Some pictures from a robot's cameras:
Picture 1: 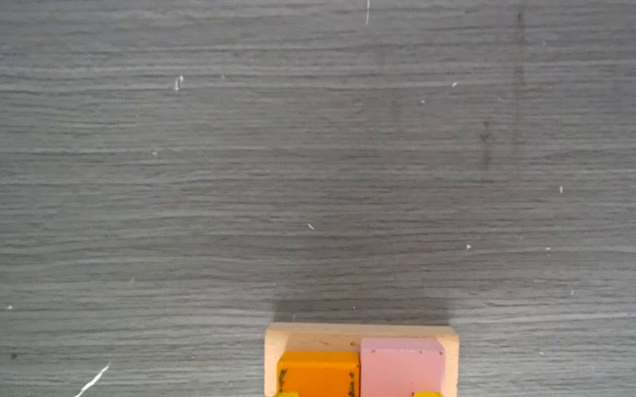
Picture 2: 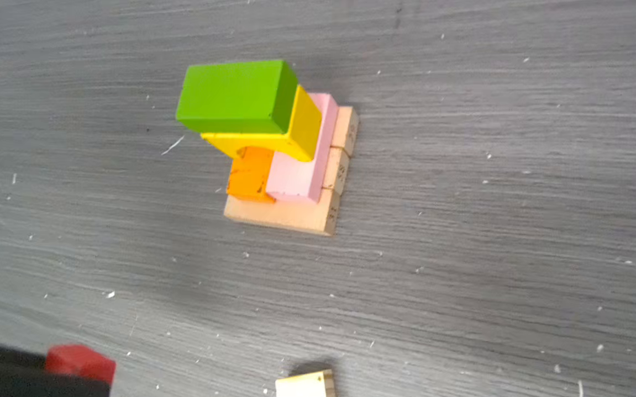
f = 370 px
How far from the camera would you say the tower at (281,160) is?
9.1 inches

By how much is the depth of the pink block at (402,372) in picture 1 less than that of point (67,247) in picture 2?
8.4 inches

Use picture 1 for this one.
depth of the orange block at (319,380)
4.8 inches

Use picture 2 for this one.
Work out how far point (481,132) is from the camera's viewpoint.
8.4 inches

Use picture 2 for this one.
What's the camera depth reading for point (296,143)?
8.0 inches

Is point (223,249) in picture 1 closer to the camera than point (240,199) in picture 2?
yes

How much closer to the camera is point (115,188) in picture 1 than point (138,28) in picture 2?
8.3 inches

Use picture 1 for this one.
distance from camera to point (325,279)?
6.1 inches

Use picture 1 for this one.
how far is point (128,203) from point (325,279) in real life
3.4 inches

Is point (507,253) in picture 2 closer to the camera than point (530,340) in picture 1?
no

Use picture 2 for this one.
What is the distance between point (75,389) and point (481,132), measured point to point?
9.0 inches

